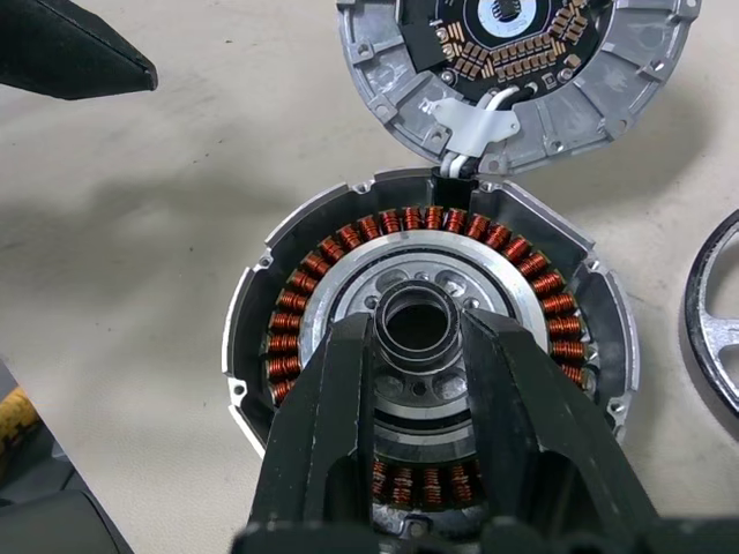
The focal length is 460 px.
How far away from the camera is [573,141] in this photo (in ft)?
0.396

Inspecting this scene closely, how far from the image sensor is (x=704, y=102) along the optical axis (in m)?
0.161

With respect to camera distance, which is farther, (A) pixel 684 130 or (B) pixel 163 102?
(B) pixel 163 102

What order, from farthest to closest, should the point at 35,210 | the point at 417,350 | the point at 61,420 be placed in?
the point at 35,210
the point at 61,420
the point at 417,350

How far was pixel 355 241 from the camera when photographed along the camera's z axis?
0.124 m

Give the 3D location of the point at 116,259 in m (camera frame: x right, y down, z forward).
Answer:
(-0.092, -0.008, 0.167)

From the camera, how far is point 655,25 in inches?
4.61

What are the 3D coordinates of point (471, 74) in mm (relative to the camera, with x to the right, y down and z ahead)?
(30, -58, 125)

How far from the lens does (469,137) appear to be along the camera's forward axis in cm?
12.2

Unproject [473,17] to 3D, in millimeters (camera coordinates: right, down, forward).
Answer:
(31, -74, 126)

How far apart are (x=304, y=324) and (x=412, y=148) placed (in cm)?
5.7

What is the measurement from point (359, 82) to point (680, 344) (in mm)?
116

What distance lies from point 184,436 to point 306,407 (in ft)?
0.275

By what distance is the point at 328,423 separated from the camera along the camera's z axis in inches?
2.52

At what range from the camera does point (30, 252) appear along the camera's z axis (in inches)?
6.96

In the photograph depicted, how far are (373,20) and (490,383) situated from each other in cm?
10.4

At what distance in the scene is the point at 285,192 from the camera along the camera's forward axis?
168 millimetres

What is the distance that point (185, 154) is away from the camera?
7.37 inches

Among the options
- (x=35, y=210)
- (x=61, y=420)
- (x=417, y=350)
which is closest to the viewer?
(x=417, y=350)

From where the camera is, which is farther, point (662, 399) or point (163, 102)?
point (163, 102)

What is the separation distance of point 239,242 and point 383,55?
7.9 cm

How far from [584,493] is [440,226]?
0.081m

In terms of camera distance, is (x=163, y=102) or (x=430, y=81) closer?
(x=430, y=81)
